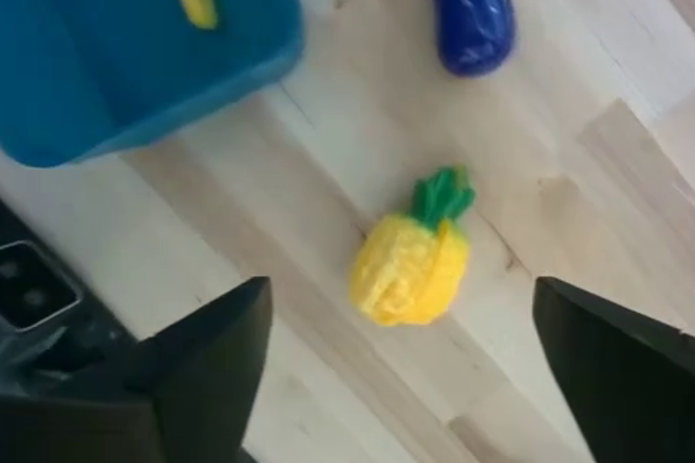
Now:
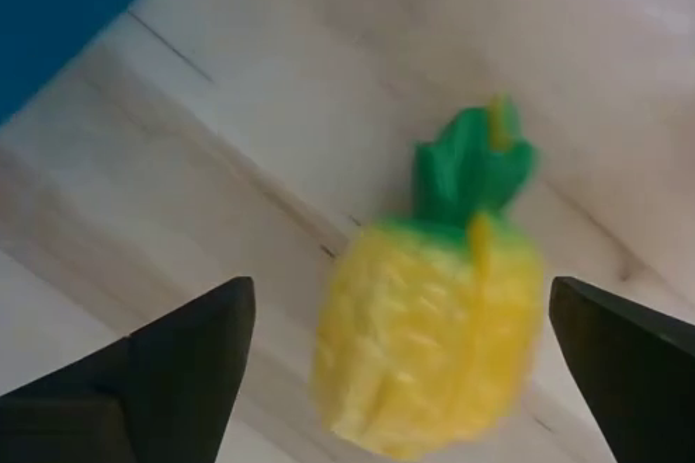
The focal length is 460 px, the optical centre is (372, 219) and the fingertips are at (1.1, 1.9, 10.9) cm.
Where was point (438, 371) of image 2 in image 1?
[417, 281]
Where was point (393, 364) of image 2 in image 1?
[399, 275]
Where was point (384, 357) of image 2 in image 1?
[395, 271]
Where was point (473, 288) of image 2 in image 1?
[437, 249]
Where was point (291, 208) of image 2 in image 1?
[343, 200]
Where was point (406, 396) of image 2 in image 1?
[400, 291]
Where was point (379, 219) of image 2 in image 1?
[395, 211]
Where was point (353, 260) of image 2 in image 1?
[383, 227]
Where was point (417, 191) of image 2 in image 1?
[415, 202]
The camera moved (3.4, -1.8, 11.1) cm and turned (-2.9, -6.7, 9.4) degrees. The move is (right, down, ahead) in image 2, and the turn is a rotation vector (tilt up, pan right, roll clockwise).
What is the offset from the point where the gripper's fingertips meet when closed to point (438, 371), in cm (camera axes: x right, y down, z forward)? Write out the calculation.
Match in image 1: (417, 281)
Lens distortion: small
Corrected for the turn = (417, 281) rotated by (2.9, 6.7, -9.4) degrees = (479, 246)
Disparity in y = 246 - 371 = -125 px
Pixels from centre = 246 - 219 = 27 px
Depth = (focal length * move down - pixels from centre * move ahead) / disparity = (460 * (-1.8) - 27 * 11.1) / (-125) = (-828 - 299.7) / (-125) = -1127.7 / (-125) = 9.0 cm
Right of the camera = (x - centre x) * depth / focal length = (438 - 372) * 9.0 / 460 = 1.3 cm
Down from the camera = (y - centre y) * depth / focal length = (371 - 219) * 9.0 / 460 = 3.0 cm
From the fingertips = (right, down, depth) - fingertips = (1.3, 3.0, 9.0) - (1.1, 1.9, 10.9) = (0.2, 1.1, -1.9) cm
Is that point where the fingertips would close? yes
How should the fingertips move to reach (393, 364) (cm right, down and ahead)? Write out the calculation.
Match in image 1: (399, 275)
Lens distortion: small
Corrected for the turn = (399, 275) rotated by (2.9, 6.7, -9.4) degrees = (460, 243)
Disparity in y = 243 - 364 = -121 px
Pixels from centre = 243 - 219 = 24 px
Depth = (focal length * move down - pixels from centre * move ahead) / disparity = (460 * (-1.8) - 24 * 11.1) / (-121) = (-828 - 266.4) / (-121) = -1094.4 / (-121) = 9.0 cm
Right of the camera = (x - centre x) * depth / focal length = (393 - 372) * 9.0 / 460 = 0.4 cm
Down from the camera = (y - centre y) * depth / focal length = (364 - 219) * 9.0 / 460 = 2.8 cm
From the fingertips = (right, down, depth) - fingertips = (0.4, 2.8, 9.0) - (1.1, 1.9, 10.9) = (-0.7, 0.9, -1.9) cm
Is that point where the fingertips would close? yes
